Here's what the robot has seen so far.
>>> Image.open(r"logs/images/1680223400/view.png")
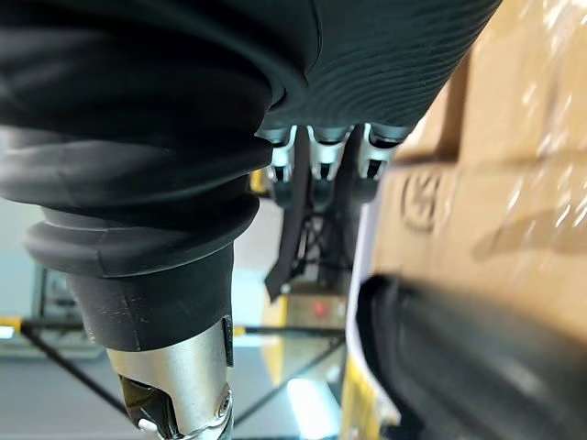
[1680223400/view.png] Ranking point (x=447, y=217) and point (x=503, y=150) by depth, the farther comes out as point (x=447, y=217).
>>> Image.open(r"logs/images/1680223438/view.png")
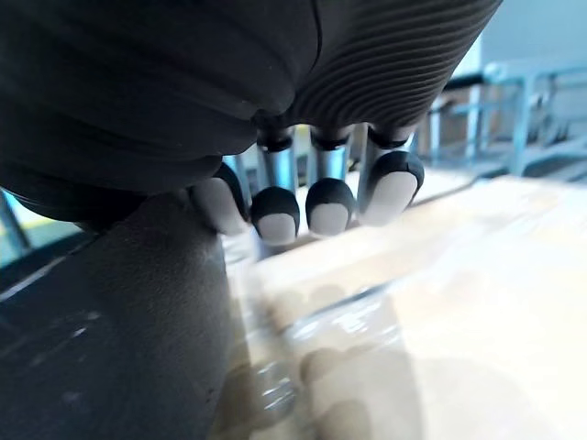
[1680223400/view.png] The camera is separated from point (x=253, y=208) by 3in.
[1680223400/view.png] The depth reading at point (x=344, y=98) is 3in.
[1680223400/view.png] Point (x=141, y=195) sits 2in from the camera.
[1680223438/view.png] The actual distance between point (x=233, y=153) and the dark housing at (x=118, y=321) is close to 2in.
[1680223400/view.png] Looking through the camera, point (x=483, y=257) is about 7in away.
